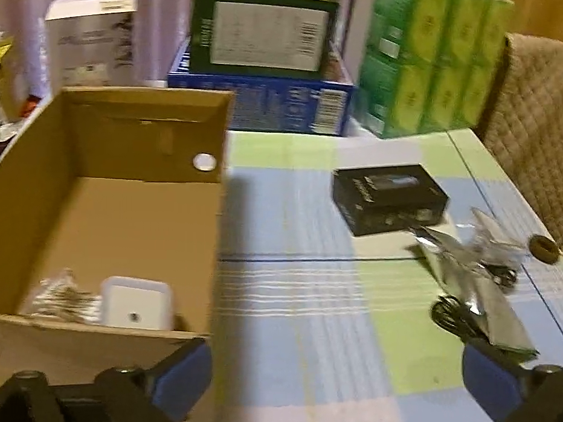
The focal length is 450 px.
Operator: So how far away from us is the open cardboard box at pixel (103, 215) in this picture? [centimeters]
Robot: 47.3 cm
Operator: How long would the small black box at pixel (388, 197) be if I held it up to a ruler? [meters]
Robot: 0.143 m
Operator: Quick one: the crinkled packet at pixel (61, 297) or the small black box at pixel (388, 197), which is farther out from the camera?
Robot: the small black box
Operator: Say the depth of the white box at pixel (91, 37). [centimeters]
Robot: 52.2 cm
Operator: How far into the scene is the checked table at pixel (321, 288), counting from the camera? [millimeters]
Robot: 463 mm
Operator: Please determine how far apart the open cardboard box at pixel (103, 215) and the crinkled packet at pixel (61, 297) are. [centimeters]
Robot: 14.5 cm
